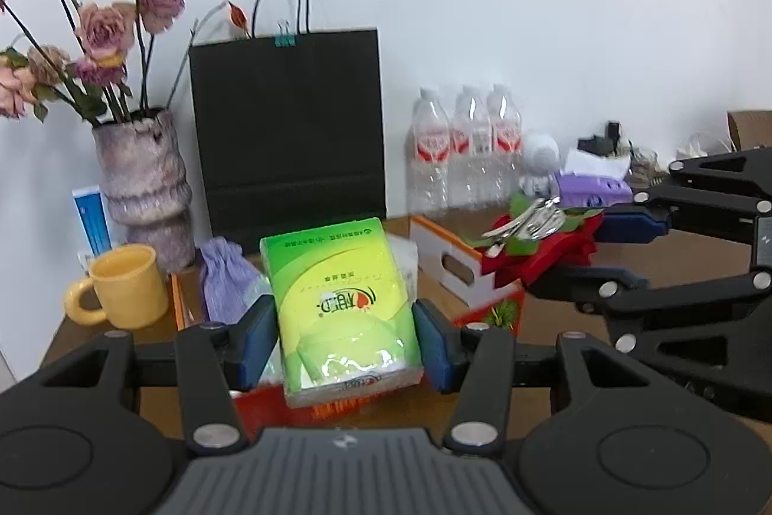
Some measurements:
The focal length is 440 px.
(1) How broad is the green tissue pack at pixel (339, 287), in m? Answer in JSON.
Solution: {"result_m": 0.044}
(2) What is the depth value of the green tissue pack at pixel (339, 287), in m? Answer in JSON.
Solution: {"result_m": 0.150}
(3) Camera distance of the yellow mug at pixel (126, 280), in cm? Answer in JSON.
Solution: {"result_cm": 47.9}
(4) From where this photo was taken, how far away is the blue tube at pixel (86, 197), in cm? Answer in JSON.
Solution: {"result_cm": 58.1}
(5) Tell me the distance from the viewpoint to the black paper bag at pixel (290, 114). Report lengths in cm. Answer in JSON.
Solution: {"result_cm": 57.6}
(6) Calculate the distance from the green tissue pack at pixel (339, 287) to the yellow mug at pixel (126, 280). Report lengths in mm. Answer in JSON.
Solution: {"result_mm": 427}
